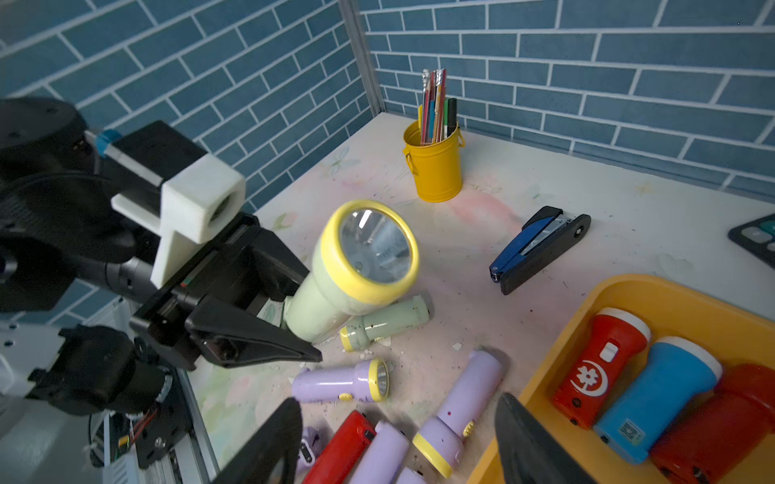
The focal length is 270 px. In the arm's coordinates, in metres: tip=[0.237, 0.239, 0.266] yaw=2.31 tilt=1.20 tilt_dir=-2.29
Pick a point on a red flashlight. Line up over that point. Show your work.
Red flashlight: pixel (353, 437)
Spot straight below the gripper: (454, 471)
Offset right in the picture ≈ -0.104 m
Offset up in the picture ≈ 0.028 m
Picture right, in the arm's axes = (cos(yaw), sin(yaw)) = (cos(2.31), sin(2.31)) = (-0.674, 0.739)
Picture up, in the arm's axes = (-sin(yaw), cos(yaw)) = (-0.739, -0.674)
Move = offset right · picture right + offset up · picture up = -0.104 · (-0.674, 0.739) + 0.028 · (-0.739, -0.674) = (0.049, -0.096) m
New position = tip + move = (0.237, 0.239) + (0.049, -0.096) = (0.286, 0.143) m
Length of the move = √(0.049² + (-0.096)²) = 0.108 m
Lined up to begin with (within 0.02 m)? 0.108 ≥ 0.02, so no
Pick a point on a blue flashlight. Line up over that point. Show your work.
Blue flashlight: pixel (682, 372)
Spot straight below the gripper: (454, 471)
Offset right in the picture ≈ 0.219 m
Offset up in the picture ≈ 0.066 m
Picture right, in the arm's axes = (cos(yaw), sin(yaw)) = (cos(2.31), sin(2.31)) = (-0.674, 0.739)
Picture up, in the arm's axes = (-sin(yaw), cos(yaw)) = (-0.739, -0.674)
Move = offset right · picture right + offset up · picture up = 0.219 · (-0.674, 0.739) + 0.066 · (-0.739, -0.674) = (-0.196, 0.117) m
New position = tip + move = (0.237, 0.239) + (-0.196, 0.117) = (0.041, 0.356) m
Length of the move = √((-0.196)² + 0.117²) = 0.228 m
Lined up to begin with (within 0.02 m)? 0.228 ≥ 0.02, so no
